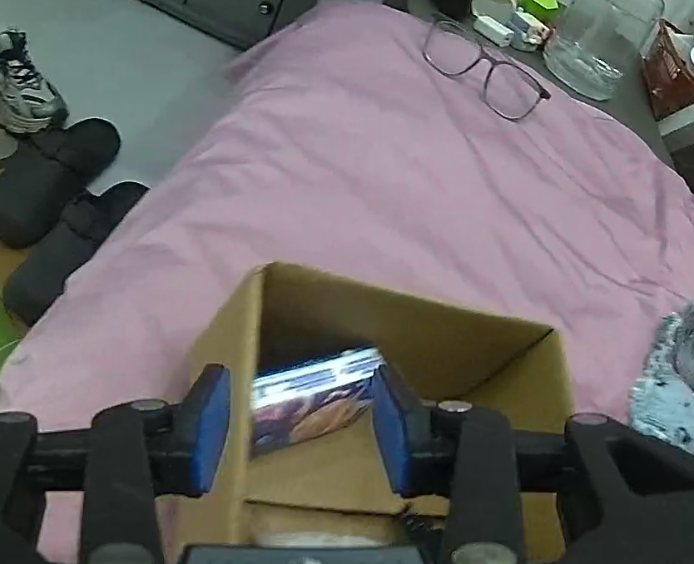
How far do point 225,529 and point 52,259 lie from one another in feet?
2.151

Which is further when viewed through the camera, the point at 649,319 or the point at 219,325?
the point at 649,319

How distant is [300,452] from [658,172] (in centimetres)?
53.1

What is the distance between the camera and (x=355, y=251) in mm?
402

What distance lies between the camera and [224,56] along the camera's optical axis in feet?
4.070

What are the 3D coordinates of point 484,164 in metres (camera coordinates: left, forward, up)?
(-0.116, 0.502, 0.097)

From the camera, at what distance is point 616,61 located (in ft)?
2.430

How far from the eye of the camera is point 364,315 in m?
0.281

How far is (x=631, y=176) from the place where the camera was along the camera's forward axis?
60.8cm

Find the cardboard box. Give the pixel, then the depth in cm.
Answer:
(510, 343), 30.5 cm

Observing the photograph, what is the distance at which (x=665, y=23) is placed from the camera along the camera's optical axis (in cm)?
90.3

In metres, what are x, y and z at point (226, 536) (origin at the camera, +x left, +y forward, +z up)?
(0.038, 0.188, -0.084)

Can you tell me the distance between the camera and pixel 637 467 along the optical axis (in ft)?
0.288

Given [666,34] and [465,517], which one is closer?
[465,517]

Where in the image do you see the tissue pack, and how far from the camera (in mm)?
[314,409], 275 mm

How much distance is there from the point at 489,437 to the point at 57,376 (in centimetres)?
25.0

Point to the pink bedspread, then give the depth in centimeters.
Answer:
(394,176), 45.8 centimeters

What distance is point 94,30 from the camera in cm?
113.1

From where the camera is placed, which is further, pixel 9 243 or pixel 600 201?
pixel 9 243

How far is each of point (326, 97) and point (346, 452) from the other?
28.4 centimetres
